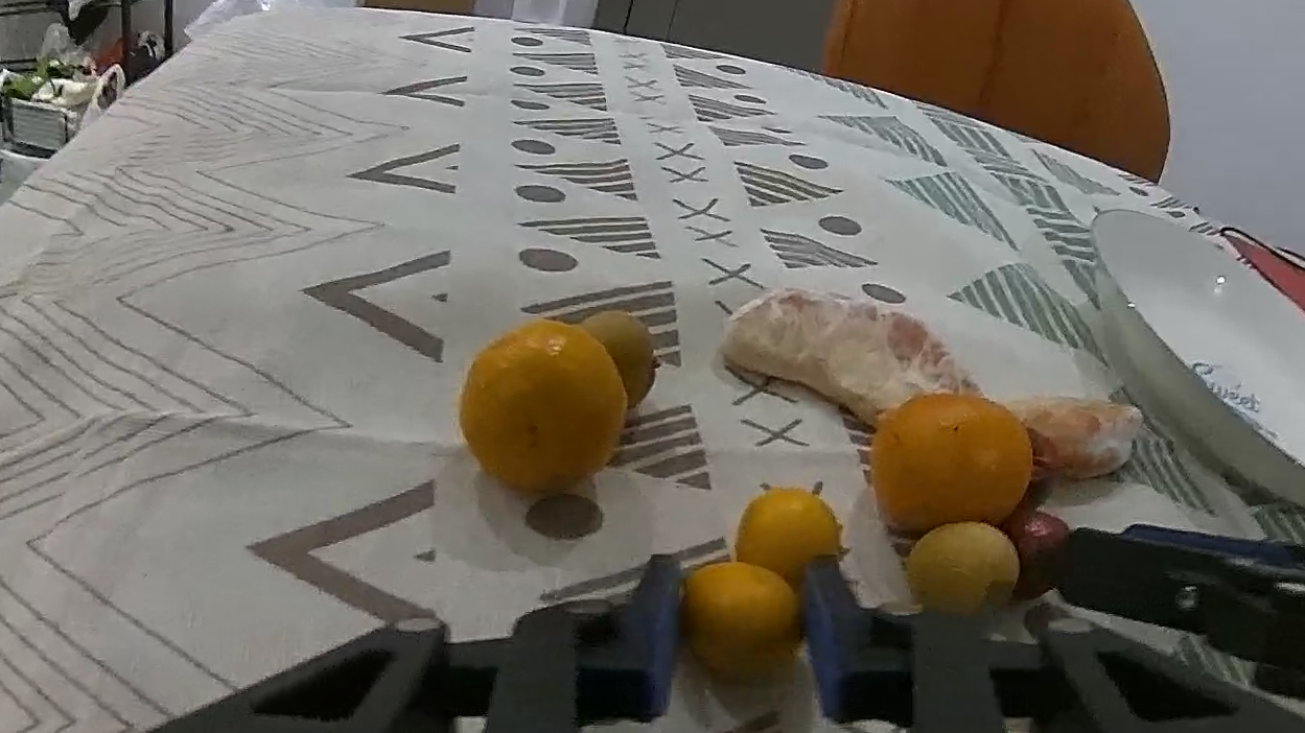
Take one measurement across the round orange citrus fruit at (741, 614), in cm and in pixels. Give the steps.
True span ≈ 2.5 cm
Edges: (741, 562), (741, 680)
Span in pixels = 680 - 562 = 118 px
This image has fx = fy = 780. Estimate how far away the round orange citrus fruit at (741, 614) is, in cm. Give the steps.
Distance from the camera = focal length × true span / span in pixels = 780 × 2.5 / 118 = 16.5 cm
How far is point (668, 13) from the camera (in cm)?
152.5
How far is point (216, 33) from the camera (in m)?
0.329
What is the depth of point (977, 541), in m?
0.180
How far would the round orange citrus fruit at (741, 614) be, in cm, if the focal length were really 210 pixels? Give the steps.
Distance from the camera = focal length × true span / span in pixels = 210 × 2.5 / 118 = 4.4 cm
